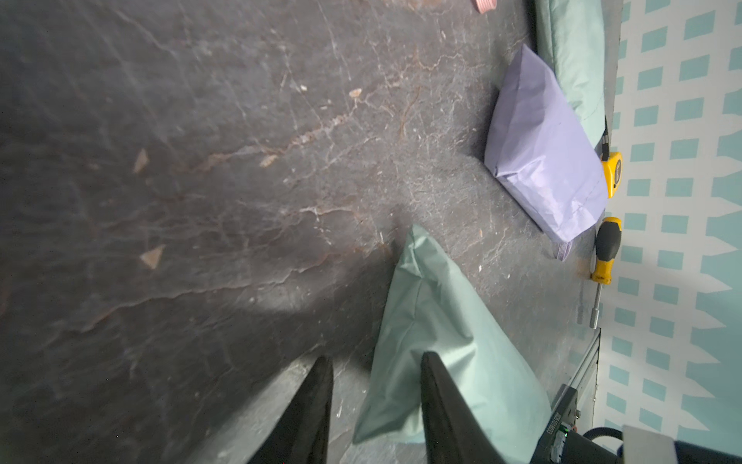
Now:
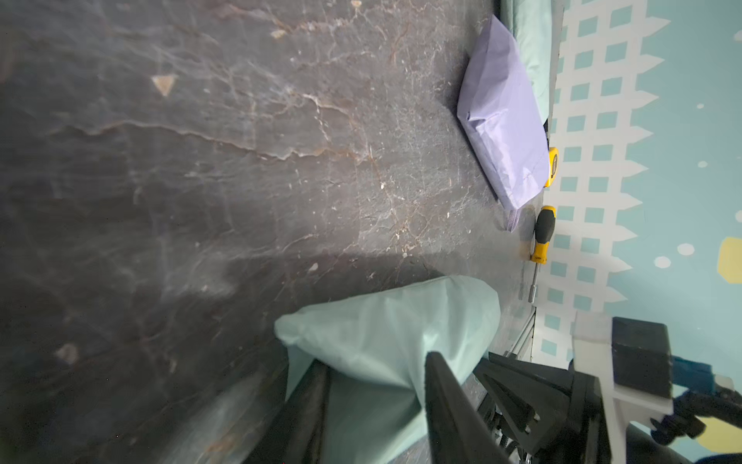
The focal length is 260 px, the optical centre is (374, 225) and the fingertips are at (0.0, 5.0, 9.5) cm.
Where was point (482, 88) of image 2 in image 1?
[512, 136]
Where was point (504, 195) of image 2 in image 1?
[550, 231]
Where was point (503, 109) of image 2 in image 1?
[540, 156]
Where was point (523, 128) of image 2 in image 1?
[568, 162]
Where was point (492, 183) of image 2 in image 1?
[534, 219]
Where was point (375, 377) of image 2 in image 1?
out of view
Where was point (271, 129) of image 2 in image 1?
[267, 257]
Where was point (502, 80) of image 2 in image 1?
[537, 124]
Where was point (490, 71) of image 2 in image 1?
[522, 114]
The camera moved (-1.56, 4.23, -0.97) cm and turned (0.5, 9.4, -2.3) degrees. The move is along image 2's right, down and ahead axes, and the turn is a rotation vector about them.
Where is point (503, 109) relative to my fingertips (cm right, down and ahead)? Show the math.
Same point in image 1: (540, 156)
Lens distortion: small
Corrected for the turn = (540, 156) rotated by (-0.5, -9.4, 2.3) degrees = (487, 169)
Parallax in y = 169 - 109 = 60 px
Pixels from centre = 169 - 225 = -56 px
Depth = (focal length · move down - pixels from centre · move ahead) / parallax = (260 · 4.23 - (-56) · (-0.97)) / 60 = (1099.8 - 54.32) / 60 = 1045.48 / 60 = 17.4 cm
Right of the camera ≈ 8.7 cm
Down from the camera ≈ -7.3 cm
Offset = (right, down, depth) - fingertips = (8.7, -7.3, 17.4) - (0.0, 5.0, 9.5) = (8.7, -12.3, 7.9) cm
If I closed now, would that point be between the fingertips? no
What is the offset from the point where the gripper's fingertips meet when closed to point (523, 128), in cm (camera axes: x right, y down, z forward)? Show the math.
Same point in image 1: (568, 162)
Lens distortion: small
Corrected for the turn = (568, 162) rotated by (-0.5, -9.4, 2.3) degrees = (510, 177)
Parallax in y = 177 - 128 = 49 px
Pixels from centre = 177 - 225 = -48 px
Depth = (focal length · move down - pixels from centre · move ahead) / parallax = (260 · 4.23 - (-48) · (-0.97)) / 49 = (1099.8 - 46.56) / 49 = 1053.24 / 49 = 21.5 cm
Right of the camera ≈ 12.3 cm
Down from the camera ≈ -7.5 cm
Offset = (right, down, depth) - fingertips = (12.3, -7.5, 21.5) - (0.0, 5.0, 9.5) = (12.3, -12.5, 12.0) cm
If I closed now, would that point be between the fingertips? no
